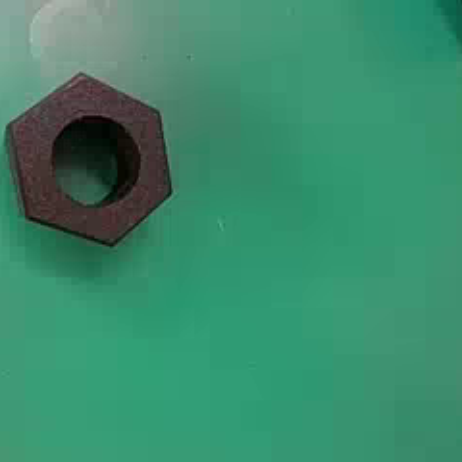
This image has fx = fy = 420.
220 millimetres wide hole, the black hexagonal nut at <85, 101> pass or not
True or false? True
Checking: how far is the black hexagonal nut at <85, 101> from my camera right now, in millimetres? 234
